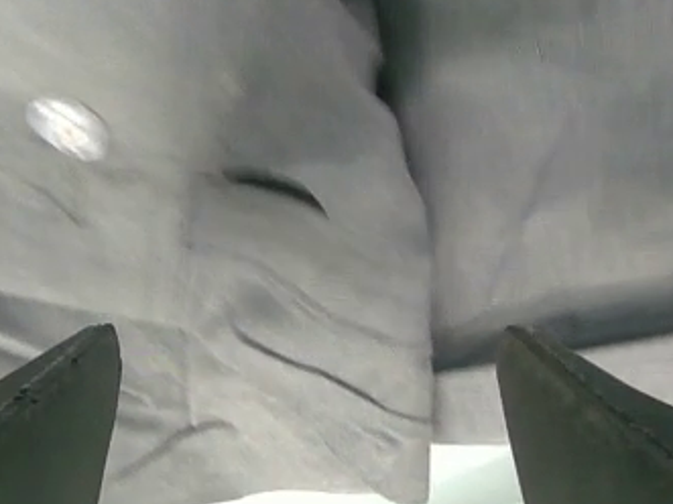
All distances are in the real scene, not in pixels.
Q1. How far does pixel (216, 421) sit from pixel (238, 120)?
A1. 93 mm.

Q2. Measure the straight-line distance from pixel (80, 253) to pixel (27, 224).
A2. 14 mm.

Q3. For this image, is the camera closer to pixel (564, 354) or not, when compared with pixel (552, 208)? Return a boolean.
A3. True

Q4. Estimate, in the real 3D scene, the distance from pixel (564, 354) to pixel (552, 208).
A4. 50 mm.

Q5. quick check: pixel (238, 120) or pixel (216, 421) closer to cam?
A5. Pixel (238, 120).

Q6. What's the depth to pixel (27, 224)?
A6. 181 mm.

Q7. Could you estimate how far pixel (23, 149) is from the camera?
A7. 167 mm.

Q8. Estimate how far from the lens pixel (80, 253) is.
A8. 184 mm.

